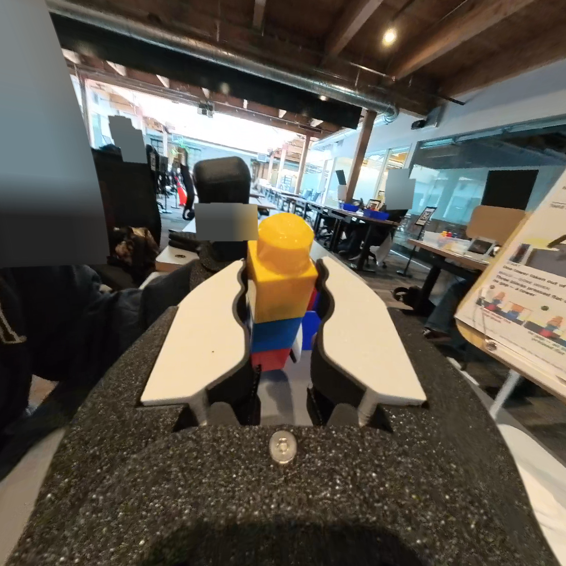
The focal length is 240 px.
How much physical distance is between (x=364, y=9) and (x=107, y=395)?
4390 millimetres

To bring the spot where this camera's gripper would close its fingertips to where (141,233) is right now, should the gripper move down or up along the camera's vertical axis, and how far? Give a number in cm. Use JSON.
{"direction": "up", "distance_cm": 22.6}

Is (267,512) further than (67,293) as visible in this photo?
No

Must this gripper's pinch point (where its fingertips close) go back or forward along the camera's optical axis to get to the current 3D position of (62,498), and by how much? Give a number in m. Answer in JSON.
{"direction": "back", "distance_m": 0.097}

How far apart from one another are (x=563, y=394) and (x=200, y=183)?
1.421ft

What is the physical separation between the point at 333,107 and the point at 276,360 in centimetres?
598.8

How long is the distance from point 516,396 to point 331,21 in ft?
16.757

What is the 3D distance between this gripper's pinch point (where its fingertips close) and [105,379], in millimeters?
98

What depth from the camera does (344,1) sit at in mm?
3163

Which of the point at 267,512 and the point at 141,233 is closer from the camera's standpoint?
the point at 267,512

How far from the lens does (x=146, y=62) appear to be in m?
3.974

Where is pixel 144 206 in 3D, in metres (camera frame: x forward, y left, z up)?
(1.354, 0.791, 0.436)

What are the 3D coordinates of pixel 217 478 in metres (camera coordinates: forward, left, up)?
(0.044, 0.012, -0.036)

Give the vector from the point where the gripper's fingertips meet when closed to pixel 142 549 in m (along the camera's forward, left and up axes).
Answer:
(-0.105, 0.021, -0.053)

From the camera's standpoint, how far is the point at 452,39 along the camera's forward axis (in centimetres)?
300.5

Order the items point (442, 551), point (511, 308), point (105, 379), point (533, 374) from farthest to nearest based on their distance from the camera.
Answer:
point (511, 308) → point (533, 374) → point (105, 379) → point (442, 551)

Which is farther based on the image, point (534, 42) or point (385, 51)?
point (385, 51)

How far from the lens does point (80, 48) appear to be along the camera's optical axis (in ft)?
12.362

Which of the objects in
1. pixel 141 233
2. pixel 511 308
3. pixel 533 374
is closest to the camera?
pixel 533 374

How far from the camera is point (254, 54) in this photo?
387.6cm

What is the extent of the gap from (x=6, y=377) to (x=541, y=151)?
5.144 m

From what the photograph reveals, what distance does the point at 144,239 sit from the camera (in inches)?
43.94

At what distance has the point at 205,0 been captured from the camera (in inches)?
137.73

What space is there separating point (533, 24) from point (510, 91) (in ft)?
2.385

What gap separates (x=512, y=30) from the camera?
10.293 ft

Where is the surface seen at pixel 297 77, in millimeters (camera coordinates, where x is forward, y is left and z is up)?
(4053, -244, 3499)

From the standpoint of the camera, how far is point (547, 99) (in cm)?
309.7
